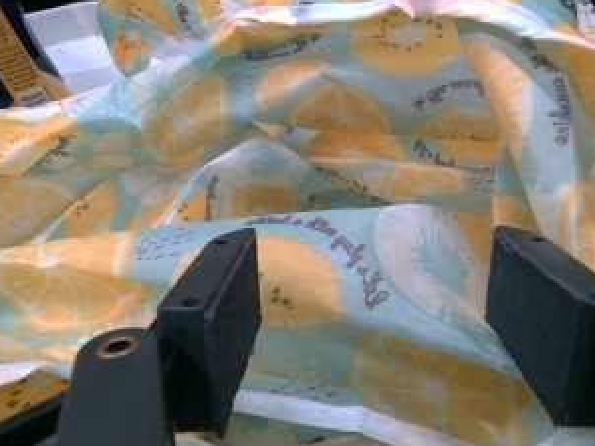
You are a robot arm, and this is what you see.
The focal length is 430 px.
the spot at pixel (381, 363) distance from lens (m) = 0.111
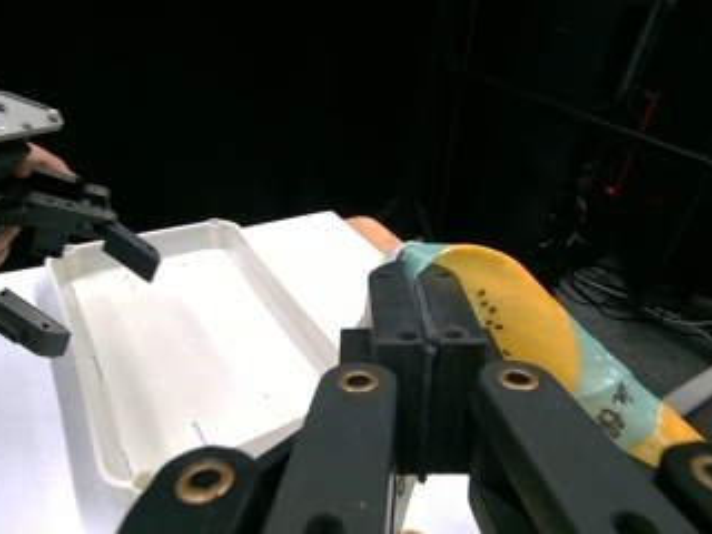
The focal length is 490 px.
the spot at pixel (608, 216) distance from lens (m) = 2.025
